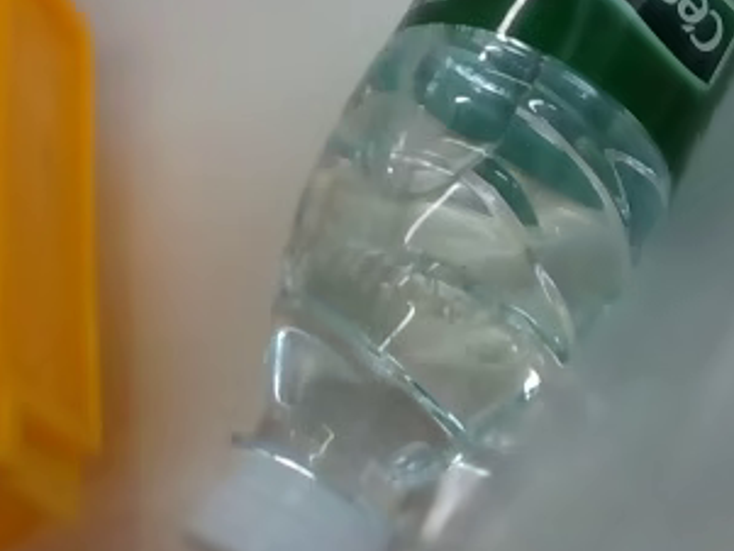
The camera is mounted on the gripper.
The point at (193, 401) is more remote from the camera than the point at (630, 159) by 55 mm.
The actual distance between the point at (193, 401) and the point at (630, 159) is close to 108 mm.
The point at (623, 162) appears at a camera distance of 253 mm.
